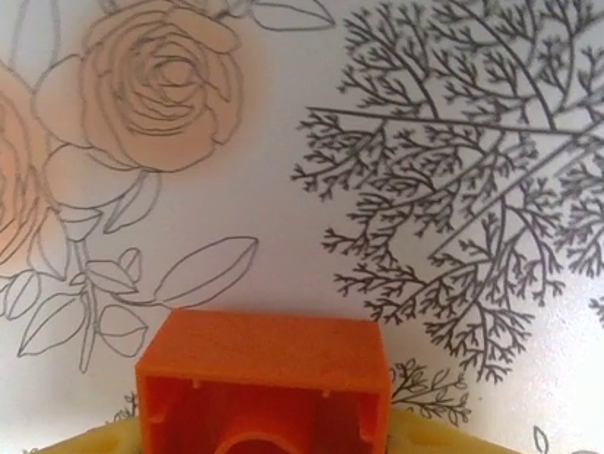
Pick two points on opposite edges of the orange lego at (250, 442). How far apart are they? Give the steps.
Physical size ≈ 3.3 cm
Edge pixels: (142, 442), (385, 442)
Apparent size = 385 - 142 = 243 px
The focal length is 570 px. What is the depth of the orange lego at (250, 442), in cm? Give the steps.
Distance from the camera = focal length · physical size / apparent size = 570 · 3.3 / 243 = 7.7 cm
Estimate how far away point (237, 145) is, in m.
0.088
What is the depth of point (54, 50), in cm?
9.0
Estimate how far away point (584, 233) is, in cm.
8.1
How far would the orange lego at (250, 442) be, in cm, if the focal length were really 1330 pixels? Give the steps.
Distance from the camera = focal length · physical size / apparent size = 1330 · 3.3 / 243 = 18.1 cm
